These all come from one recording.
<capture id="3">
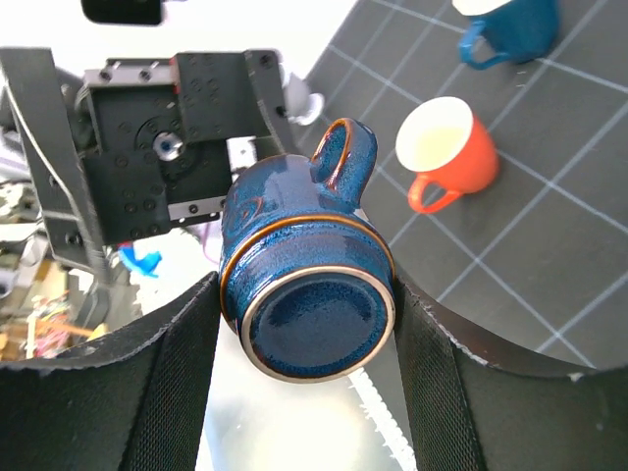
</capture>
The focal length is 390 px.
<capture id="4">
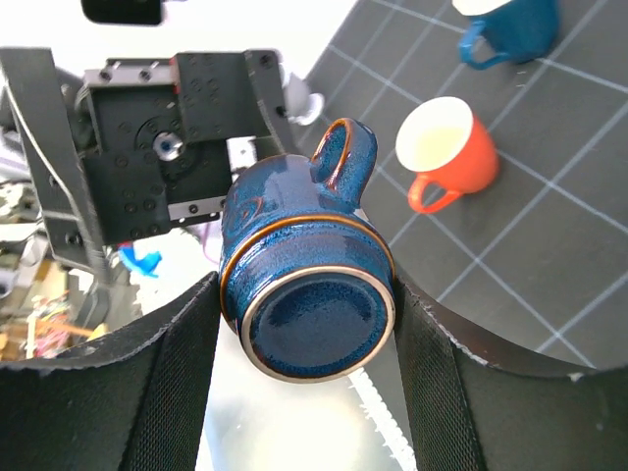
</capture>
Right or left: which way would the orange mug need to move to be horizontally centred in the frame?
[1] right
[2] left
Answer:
2
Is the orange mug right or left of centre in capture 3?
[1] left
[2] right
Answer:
2
